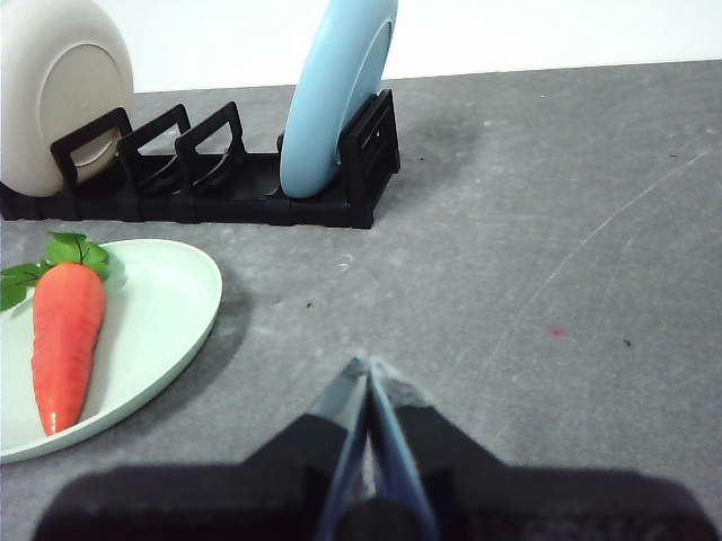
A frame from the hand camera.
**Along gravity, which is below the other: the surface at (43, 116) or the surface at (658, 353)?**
The surface at (658, 353)

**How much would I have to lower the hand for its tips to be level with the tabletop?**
Approx. 117 mm

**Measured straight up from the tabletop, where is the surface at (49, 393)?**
Approx. 24 mm

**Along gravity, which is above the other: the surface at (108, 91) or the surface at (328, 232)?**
The surface at (108, 91)

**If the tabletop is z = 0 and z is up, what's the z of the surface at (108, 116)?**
Approx. 75 mm

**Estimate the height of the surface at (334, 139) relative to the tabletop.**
Approx. 79 mm

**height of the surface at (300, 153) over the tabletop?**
Approx. 78 mm

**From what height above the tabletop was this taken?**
Approx. 216 mm

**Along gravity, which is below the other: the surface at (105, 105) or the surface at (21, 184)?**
The surface at (21, 184)

